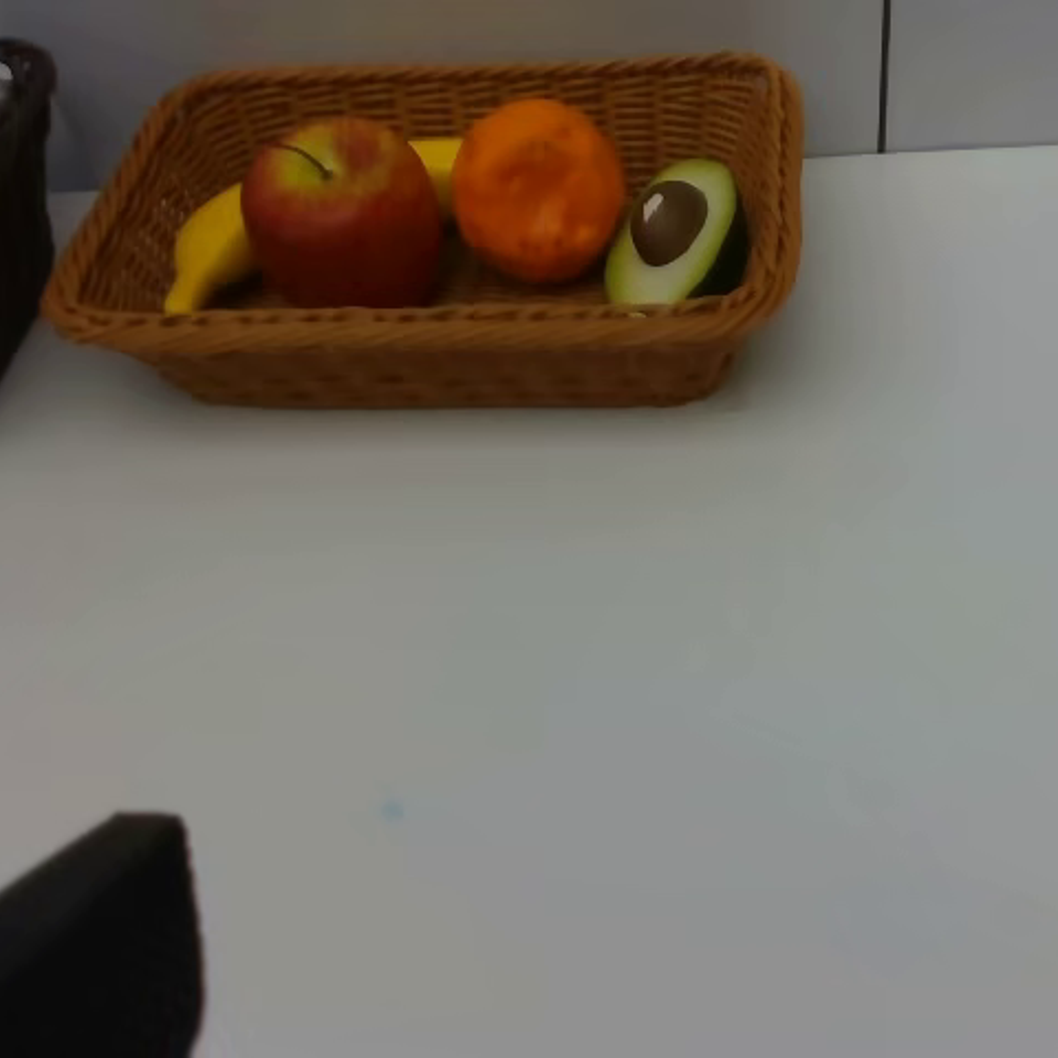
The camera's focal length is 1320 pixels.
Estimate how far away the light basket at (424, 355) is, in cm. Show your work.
Actual size ≈ 29.3 cm
Edges: (75, 235), (800, 229)
Size in pixels = √((800 - 75)² + (235 - 229)²) = 725 px
Distance = focal length · actual size / size in pixels = 1320 · 29.3 / 725 = 53.3 cm
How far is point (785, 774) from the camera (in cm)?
42.9
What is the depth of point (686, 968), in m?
0.389
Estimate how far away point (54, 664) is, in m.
0.483
